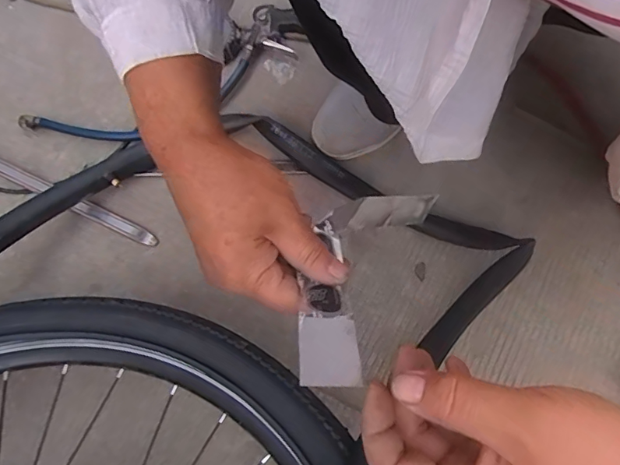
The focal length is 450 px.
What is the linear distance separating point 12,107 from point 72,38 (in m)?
0.12

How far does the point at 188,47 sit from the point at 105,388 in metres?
0.41

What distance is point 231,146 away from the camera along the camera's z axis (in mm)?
265

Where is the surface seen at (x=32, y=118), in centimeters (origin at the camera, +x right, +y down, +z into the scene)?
(-34.8, -14.4, 60.2)

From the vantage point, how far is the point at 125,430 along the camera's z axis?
0.49 m

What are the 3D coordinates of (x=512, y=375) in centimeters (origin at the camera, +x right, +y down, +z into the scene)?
(22.0, 15.5, 47.3)

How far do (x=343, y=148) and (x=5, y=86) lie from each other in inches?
17.95

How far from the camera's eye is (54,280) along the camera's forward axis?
1.800 ft

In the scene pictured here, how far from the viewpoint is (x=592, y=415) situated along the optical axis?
0.17 m

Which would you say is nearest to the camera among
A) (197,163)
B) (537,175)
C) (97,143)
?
(197,163)

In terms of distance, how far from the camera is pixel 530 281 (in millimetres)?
508

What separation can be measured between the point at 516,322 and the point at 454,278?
0.08 m

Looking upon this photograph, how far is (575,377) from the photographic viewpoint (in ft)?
1.54

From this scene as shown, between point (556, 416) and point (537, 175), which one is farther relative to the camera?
point (537, 175)

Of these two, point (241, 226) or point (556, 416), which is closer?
point (556, 416)

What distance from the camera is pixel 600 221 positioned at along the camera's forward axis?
519mm

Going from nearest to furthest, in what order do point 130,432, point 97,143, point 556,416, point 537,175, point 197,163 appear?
1. point 556,416
2. point 197,163
3. point 130,432
4. point 537,175
5. point 97,143

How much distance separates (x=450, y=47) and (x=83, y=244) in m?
0.49

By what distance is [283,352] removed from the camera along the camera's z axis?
0.50 metres

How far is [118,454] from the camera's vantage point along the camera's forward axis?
483mm

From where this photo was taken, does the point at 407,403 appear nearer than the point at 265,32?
Yes

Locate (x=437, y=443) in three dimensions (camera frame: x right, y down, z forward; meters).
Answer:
(0.063, 0.104, 0.216)

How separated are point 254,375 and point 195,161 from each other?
7.72 inches
